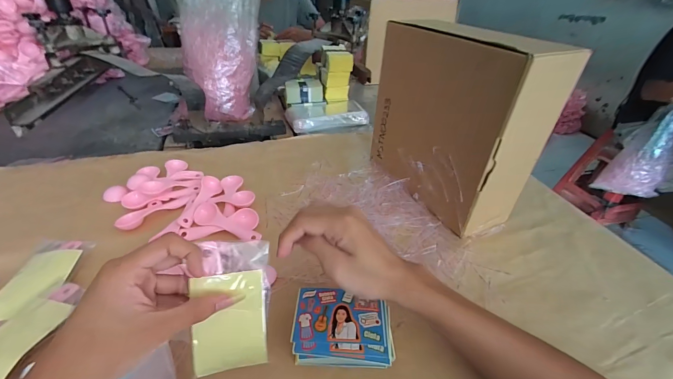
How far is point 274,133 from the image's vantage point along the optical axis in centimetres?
67.9

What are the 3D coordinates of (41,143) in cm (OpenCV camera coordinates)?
(-62.1, -9.7, 62.2)

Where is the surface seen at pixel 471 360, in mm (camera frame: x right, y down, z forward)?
(123, 155, 268)

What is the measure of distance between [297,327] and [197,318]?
100mm

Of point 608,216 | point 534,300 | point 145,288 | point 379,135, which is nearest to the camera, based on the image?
point 145,288

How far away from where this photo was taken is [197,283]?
0.251m

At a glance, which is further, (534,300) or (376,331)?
(534,300)

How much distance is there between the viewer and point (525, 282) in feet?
1.240

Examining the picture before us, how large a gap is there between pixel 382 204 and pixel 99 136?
629 mm

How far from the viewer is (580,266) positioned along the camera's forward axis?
15.94 inches

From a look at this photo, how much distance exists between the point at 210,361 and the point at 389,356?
6.34 inches

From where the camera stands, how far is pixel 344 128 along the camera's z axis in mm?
735

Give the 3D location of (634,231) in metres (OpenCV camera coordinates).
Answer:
(1.721, 0.242, 1.705)

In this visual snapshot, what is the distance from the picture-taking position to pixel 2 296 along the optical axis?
12.92 inches

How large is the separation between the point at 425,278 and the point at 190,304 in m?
0.204

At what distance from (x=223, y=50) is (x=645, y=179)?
157.8cm

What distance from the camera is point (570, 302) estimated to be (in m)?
0.356

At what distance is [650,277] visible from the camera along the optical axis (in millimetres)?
378

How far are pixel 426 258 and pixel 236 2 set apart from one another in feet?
2.120

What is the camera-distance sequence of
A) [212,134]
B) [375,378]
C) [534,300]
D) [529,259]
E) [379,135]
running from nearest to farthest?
[375,378]
[534,300]
[529,259]
[379,135]
[212,134]

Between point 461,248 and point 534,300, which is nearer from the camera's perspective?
point 534,300

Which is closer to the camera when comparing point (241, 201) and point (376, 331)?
point (376, 331)

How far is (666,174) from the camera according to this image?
1.179 m
